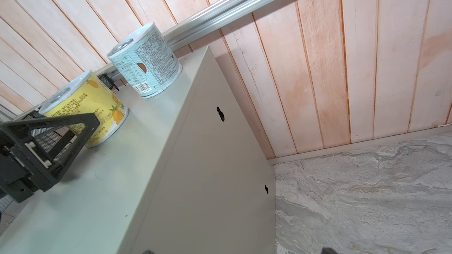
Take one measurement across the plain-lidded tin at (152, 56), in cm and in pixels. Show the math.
Physical size ≈ 7.1 cm
Opposite edges: (125, 78), (168, 45)
Size in the image = √((168 - 125)² + (78 - 45)²) = 54 px
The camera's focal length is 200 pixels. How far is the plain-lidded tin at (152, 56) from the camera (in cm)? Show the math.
Distance = focal length · physical size / size in the image = 200 · 7.1 / 54 = 26.3 cm
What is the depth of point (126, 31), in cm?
41.1
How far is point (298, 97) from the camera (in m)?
0.46
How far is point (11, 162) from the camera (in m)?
0.19
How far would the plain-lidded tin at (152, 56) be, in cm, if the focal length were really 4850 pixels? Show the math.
Distance = focal length · physical size / size in the image = 4850 · 7.1 / 54 = 637.7 cm
